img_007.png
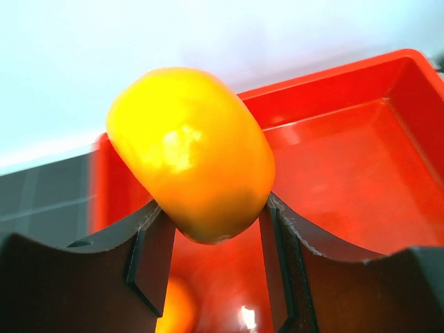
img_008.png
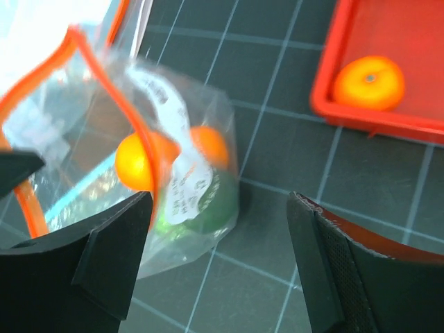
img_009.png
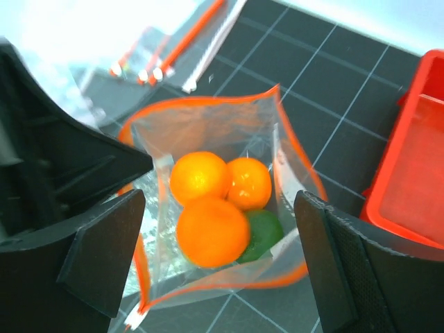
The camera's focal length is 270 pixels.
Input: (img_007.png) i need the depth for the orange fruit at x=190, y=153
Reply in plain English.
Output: 9.4 cm from the camera.
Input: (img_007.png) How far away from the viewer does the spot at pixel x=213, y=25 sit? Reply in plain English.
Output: The camera is 31.4 cm from the spot at pixel x=213, y=25.
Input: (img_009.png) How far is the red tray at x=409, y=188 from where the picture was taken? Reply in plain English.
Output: 39.3 cm, roughly.
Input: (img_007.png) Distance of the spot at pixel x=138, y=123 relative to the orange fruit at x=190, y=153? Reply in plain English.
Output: That's roughly 2.2 cm.
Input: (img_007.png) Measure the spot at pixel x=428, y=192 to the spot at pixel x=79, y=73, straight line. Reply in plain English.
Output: Straight line: 45.6 cm.
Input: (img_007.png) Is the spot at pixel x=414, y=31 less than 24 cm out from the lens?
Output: no
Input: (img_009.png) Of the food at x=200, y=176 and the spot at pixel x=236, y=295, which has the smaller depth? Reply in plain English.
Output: The food at x=200, y=176 sits closer.
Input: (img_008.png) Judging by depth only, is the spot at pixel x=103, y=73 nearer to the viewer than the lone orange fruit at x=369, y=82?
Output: yes
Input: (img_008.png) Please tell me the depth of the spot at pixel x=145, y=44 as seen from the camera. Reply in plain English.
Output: It's 48.8 cm away.
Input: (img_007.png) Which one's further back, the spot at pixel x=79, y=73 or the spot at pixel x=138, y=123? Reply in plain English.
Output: That's the spot at pixel x=79, y=73.
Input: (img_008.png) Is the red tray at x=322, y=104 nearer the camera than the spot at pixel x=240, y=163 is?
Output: yes
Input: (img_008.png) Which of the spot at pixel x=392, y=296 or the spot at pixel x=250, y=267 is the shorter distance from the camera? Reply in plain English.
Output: The spot at pixel x=392, y=296 sits closer.
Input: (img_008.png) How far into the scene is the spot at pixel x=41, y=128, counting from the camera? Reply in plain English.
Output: Approximately 50.8 cm.
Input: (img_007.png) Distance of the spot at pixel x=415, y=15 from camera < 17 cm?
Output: no
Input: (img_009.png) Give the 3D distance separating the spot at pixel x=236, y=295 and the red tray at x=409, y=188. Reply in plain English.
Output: They're about 29.4 cm apart.
